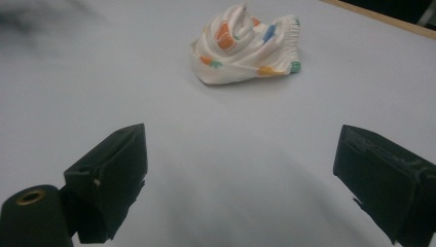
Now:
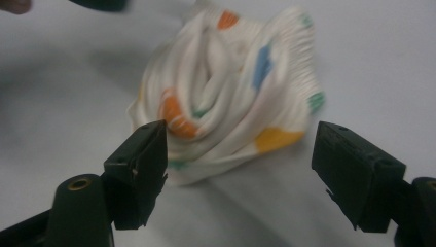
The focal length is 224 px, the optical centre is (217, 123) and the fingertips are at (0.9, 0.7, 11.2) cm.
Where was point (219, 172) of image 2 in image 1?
[236, 77]
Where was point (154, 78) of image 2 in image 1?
[217, 18]
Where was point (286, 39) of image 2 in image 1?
[284, 26]
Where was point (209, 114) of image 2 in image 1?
[240, 39]
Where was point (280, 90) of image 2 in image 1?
[276, 47]
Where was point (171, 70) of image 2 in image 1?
[226, 15]
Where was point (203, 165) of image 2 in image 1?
[229, 68]
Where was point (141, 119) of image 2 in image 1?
[202, 44]
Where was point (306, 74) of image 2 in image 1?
[292, 50]
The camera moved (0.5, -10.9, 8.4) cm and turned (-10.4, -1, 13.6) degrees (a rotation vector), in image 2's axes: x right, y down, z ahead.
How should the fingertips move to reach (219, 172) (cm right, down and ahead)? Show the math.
In image 1: (236, 77)
Lens distortion: small
Corrected for the turn = (236, 77) rotated by (10.4, 1, -13.6) degrees = (224, 29)
Shift in y = 29 − 172 = -143 px
Pixels from centre = 29 − 123 = -94 px
Depth = (focal length × move down − pixels from centre × move ahead) / shift = (224 × (-10.9) − (-94) × 8.4) / (-143) = (-2441.6 − (-789.6)) / (-143) = -1652 / (-143) = 11.6 cm
Right of the camera = (x − centre x) × depth / focal length = (219 − 217) × 11.6 / 224 = 0.1 cm
Down from the camera = (y − centre y) × depth / focal length = (172 − 123) × 11.6 / 224 = 2.5 cm
From the fingertips = (right, down, depth) − fingertips = (0.1, 2.5, 11.6) − (0.9, 0.7, 11.2) = (-0.8, 1.8, 0.4) cm
Between the fingers? no
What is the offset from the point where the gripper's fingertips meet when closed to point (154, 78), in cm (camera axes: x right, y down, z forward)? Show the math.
In image 1: (217, 18)
Lens distortion: small
Corrected for the turn = (217, 18) rotated by (10.4, 1, -13.6) degrees = (189, -33)
Shift in y = -33 − 78 = -111 px
Pixels from centre = -33 − 123 = -156 px
Depth = (focal length × move down − pixels from centre × move ahead) / shift = (224 × (-10.9) − (-156) × 8.4) / (-111) = (-2441.6 − (-1310.4)) / (-111) = -1131.2 / (-111) = 10.2 cm
Right of the camera = (x − centre x) × depth / focal length = (154 − 217) × 10.2 / 224 = -2.9 cm
Down from the camera = (y − centre y) × depth / focal length = (78 − 123) × 10.2 / 224 = -2.0 cm
From the fingertips = (right, down, depth) − fingertips = (-2.9, -2.0, 10.2) − (0.9, 0.7, 11.2) = (-3.8, -2.7, -1.0) cm
Between the fingers? no
